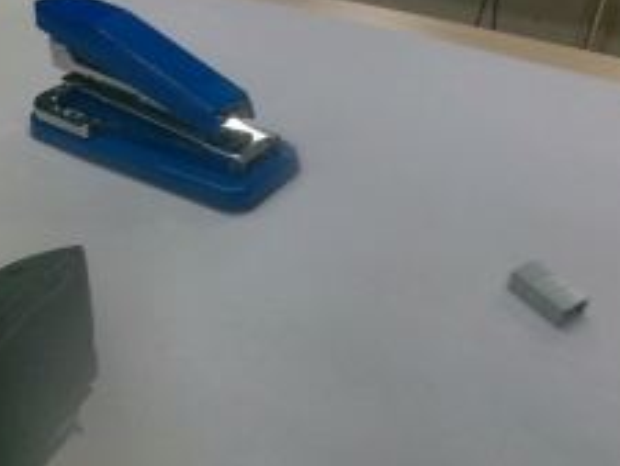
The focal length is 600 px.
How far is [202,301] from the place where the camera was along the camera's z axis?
20.6 cm

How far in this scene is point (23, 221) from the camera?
239mm

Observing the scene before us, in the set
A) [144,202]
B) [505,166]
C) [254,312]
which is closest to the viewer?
[254,312]

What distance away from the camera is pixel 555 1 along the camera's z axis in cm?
134.8

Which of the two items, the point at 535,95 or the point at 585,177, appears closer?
the point at 585,177

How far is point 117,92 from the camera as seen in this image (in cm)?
27.3

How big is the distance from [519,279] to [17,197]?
8.00 inches

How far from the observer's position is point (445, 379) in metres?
0.18

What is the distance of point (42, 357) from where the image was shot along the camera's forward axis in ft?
0.25

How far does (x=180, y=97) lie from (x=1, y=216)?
0.09 metres

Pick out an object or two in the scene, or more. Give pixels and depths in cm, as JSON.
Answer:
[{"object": "staples", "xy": [549, 293], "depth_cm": 20.3}, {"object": "stapler", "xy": [155, 106], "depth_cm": 26.0}]

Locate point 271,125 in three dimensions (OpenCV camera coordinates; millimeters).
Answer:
(-19, -55, 304)

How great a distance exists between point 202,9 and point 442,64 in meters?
0.19

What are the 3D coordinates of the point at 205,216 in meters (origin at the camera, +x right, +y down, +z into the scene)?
(-0.042, -0.007, 0.243)

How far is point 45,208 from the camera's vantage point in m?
0.25

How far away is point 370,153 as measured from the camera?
0.28 meters

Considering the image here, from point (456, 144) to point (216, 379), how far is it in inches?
6.80

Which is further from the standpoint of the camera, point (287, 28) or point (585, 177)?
point (287, 28)
